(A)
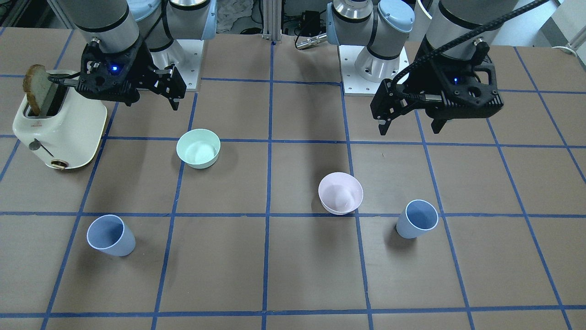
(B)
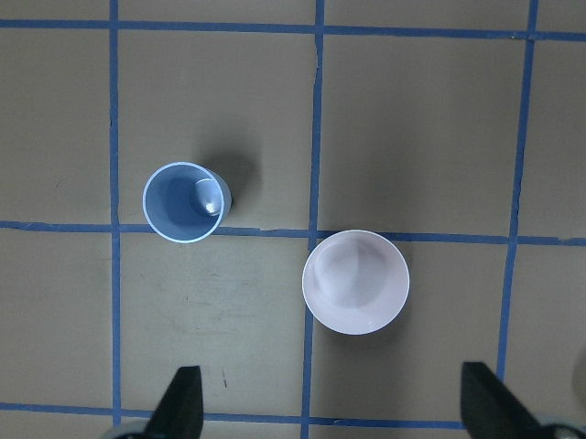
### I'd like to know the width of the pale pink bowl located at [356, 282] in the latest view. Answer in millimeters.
120

